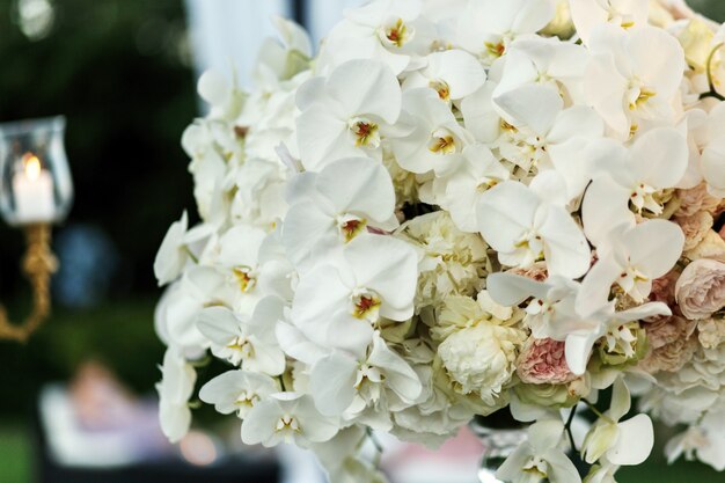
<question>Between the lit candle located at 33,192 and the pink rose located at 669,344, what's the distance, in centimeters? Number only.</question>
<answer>117.5</answer>
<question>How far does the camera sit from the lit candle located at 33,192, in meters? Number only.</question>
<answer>2.285</answer>
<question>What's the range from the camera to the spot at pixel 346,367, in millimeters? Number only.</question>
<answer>1280</answer>
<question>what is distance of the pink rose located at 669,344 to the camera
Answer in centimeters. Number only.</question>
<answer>134.4</answer>
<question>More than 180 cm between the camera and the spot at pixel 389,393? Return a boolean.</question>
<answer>False</answer>
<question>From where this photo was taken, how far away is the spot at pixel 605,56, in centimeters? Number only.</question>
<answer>128.4</answer>
